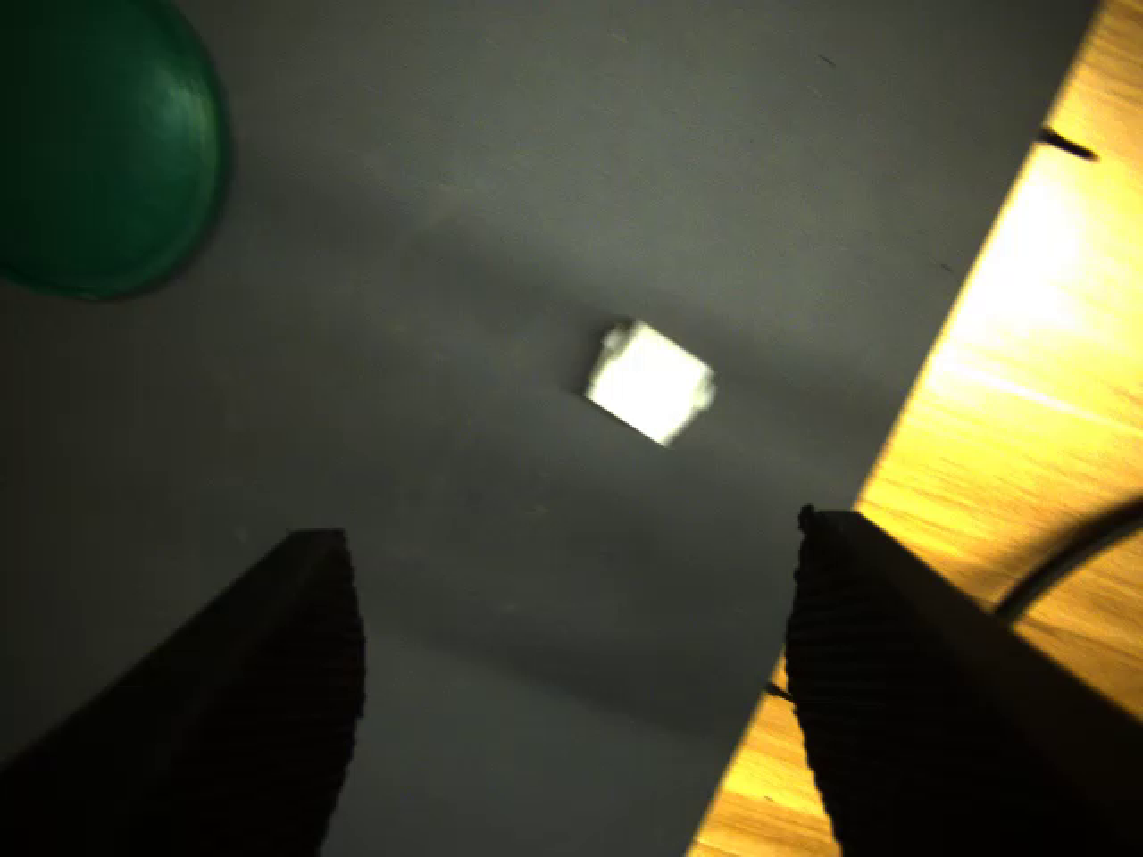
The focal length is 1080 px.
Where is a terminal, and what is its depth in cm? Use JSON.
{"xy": [652, 382], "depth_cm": 25.2}
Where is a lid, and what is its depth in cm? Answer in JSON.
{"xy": [99, 143], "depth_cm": 24.8}
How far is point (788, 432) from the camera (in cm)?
25.5
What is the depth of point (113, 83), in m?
0.246
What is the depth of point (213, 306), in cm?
26.0
